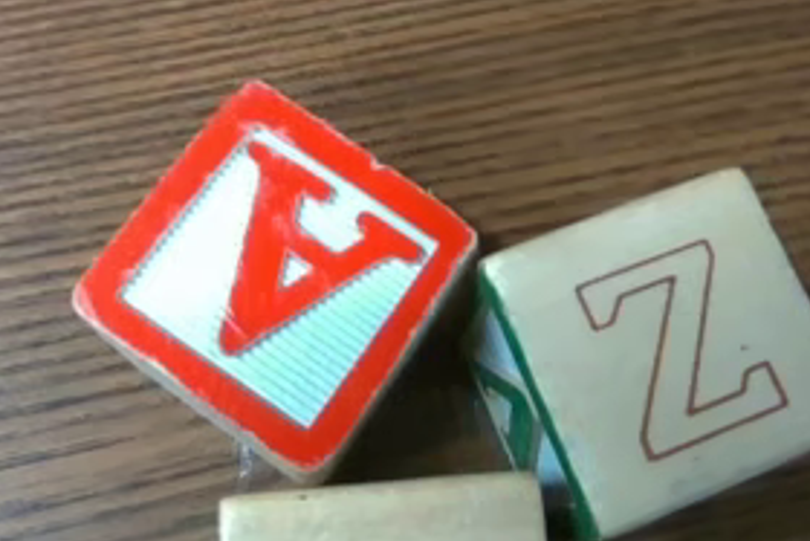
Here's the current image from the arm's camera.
The span of the red-faced cube from edge to edge is 1.2 in.
Judging by eye, the red-faced cube is 3.6 in from the camera.
